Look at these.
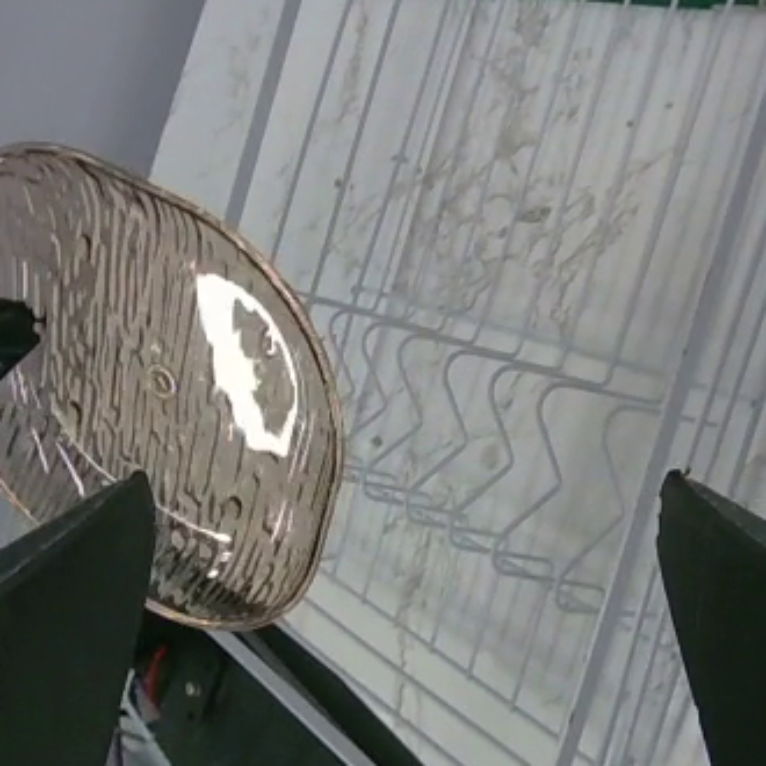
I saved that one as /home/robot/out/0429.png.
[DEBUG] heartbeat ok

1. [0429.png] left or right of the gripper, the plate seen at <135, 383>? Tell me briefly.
Left, no doubt.
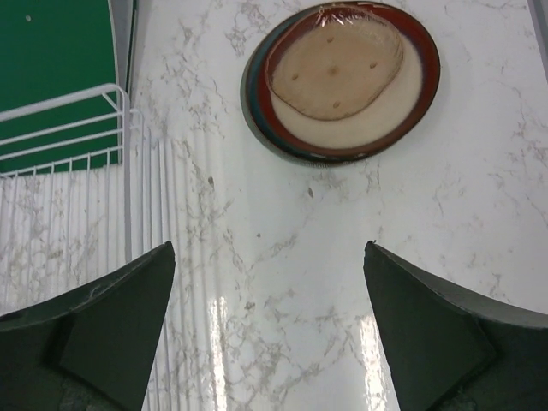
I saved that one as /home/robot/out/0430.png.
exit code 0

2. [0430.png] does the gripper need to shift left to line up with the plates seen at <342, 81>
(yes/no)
No.
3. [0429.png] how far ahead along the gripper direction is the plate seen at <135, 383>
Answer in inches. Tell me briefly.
About 4.0 inches along the axis.
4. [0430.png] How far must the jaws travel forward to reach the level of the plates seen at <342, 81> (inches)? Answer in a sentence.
It's 10.9 inches.
